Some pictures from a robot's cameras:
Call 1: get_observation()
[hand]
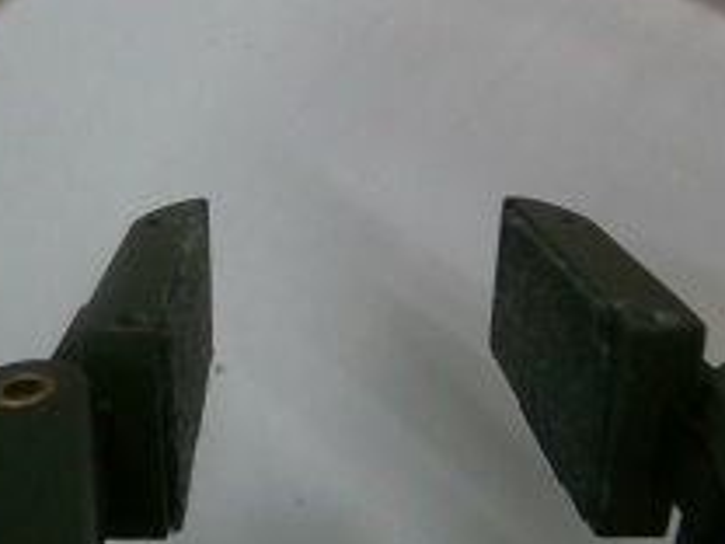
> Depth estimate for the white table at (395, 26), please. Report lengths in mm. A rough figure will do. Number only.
169
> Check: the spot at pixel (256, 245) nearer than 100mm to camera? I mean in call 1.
No
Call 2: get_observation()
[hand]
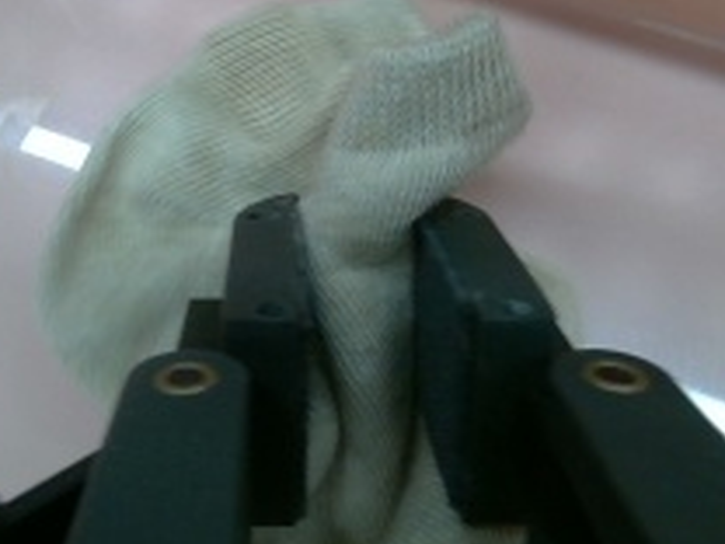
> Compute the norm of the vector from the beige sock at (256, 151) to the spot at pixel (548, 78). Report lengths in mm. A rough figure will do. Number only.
50
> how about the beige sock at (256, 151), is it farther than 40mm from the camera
Yes
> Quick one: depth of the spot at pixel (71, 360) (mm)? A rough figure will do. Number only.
107
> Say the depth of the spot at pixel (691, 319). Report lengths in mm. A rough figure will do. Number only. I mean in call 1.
74
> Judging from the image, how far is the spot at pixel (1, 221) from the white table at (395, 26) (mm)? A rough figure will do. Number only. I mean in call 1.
98
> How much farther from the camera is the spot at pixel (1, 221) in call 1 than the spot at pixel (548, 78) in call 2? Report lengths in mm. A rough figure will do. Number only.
41
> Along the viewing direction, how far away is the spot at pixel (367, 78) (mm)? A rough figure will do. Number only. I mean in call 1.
164
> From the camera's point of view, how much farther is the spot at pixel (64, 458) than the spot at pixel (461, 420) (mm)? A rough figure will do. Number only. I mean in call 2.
31
